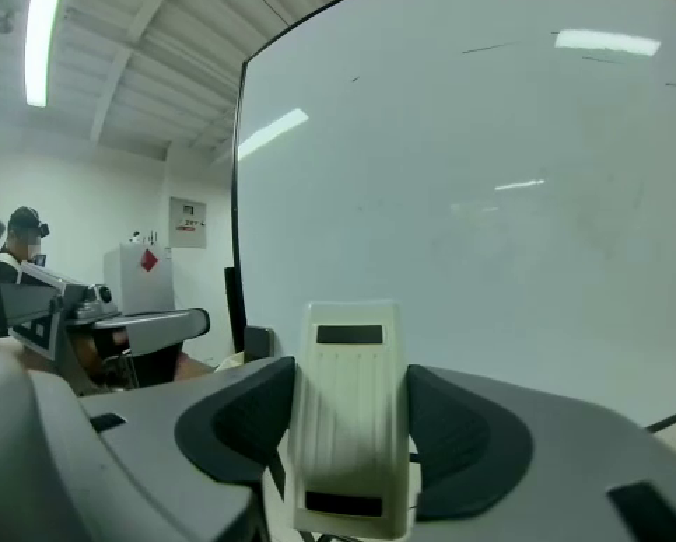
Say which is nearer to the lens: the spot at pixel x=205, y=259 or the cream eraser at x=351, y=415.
cream eraser at x=351, y=415
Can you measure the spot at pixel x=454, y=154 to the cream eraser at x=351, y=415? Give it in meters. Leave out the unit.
0.259
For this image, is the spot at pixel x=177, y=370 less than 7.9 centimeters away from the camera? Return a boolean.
false
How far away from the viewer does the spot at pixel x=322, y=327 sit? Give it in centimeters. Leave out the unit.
10.3
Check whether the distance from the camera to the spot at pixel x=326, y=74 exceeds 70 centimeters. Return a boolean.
false
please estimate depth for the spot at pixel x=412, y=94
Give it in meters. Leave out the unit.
0.215
